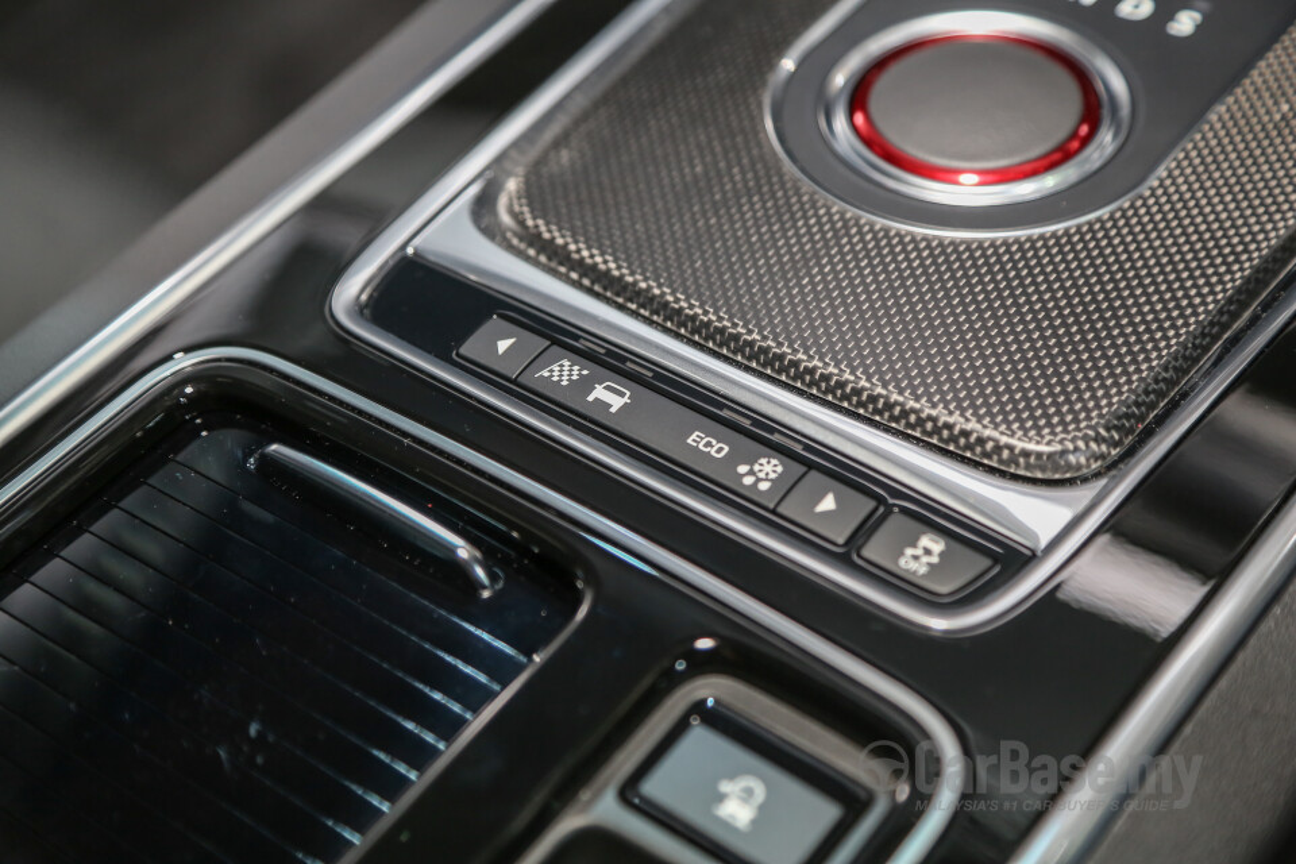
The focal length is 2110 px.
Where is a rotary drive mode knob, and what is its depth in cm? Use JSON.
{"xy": [979, 108], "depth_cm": 37.9}
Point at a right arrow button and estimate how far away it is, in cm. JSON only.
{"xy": [826, 508], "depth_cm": 32.9}
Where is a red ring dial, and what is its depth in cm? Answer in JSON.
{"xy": [975, 174], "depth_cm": 36.9}
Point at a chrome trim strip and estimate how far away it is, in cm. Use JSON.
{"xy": [384, 509], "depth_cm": 33.6}
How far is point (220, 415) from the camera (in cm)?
35.6
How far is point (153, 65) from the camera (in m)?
0.42
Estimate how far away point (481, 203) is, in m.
0.38
